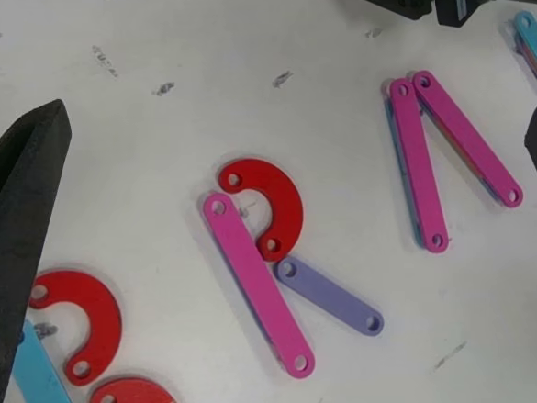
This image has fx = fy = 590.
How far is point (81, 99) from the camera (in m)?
0.379
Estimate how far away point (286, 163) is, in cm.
41.5
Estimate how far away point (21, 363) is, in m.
0.326
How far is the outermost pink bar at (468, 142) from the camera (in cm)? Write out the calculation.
Actual size ≈ 13.1 cm
Edges: (415, 73), (518, 205)
Size in the image = sqrt((518 - 415)^2 + (205 - 73)^2) = 167 px
Distance from the camera = focal length * actual size / size in the image = 590 * 13.1 / 167 = 46.3 cm
